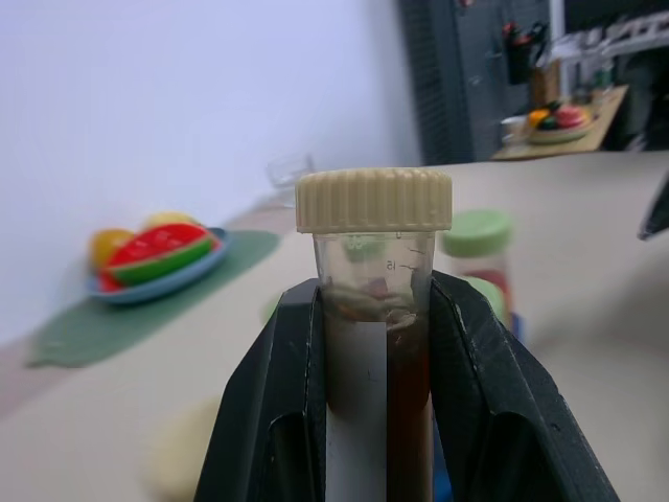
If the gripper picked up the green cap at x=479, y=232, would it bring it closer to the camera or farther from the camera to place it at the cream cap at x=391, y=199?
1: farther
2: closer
2
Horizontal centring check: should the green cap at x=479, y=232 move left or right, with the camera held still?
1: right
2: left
2
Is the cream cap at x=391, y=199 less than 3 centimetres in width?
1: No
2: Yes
2
